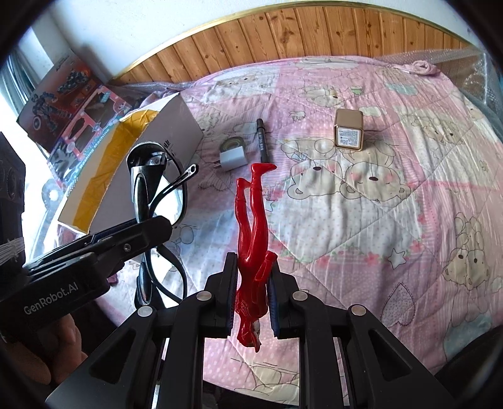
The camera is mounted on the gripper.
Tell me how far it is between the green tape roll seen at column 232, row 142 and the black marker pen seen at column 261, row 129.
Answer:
0.060 m
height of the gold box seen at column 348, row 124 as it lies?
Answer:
0.044 m
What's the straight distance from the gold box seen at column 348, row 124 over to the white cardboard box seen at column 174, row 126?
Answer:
0.294 m
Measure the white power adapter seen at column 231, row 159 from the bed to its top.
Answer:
0.017 m
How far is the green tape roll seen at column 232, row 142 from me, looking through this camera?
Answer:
0.352 m
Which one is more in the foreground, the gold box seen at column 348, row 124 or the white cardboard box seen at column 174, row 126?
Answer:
the gold box
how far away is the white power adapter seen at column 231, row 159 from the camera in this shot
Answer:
0.310 m
